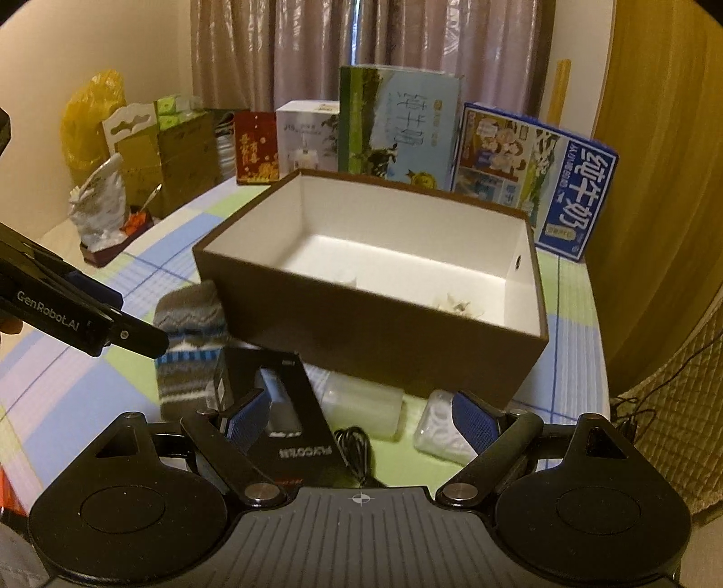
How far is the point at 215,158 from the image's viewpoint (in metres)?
1.34

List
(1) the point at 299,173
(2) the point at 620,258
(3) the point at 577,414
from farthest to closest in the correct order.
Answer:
(2) the point at 620,258
(1) the point at 299,173
(3) the point at 577,414

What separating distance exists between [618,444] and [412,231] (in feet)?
1.46

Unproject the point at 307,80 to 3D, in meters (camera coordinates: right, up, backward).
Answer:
(-0.250, 1.096, -1.316)

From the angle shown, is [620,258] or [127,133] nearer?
[620,258]

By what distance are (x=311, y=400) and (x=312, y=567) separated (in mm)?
245

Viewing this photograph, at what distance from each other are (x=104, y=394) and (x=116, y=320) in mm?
248

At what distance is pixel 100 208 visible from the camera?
93.1 cm

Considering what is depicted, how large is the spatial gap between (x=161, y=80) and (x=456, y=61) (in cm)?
157.2

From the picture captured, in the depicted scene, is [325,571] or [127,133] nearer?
[325,571]

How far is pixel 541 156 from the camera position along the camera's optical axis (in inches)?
18.16

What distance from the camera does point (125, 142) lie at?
3.079 ft

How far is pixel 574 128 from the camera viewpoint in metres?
0.58

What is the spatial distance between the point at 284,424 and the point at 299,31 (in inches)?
64.89

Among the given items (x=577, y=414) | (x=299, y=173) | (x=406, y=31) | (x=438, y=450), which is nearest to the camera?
(x=438, y=450)

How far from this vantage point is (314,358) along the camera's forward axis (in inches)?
13.66

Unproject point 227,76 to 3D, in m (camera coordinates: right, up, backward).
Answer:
(-0.732, 1.298, -1.420)

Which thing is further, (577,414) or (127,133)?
(127,133)

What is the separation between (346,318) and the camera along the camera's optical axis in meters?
0.29

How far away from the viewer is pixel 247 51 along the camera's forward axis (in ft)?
4.10

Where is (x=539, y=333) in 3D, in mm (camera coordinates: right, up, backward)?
(150, -18, -256)

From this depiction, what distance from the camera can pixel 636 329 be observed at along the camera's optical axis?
25.87 inches

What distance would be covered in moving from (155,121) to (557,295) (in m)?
1.71
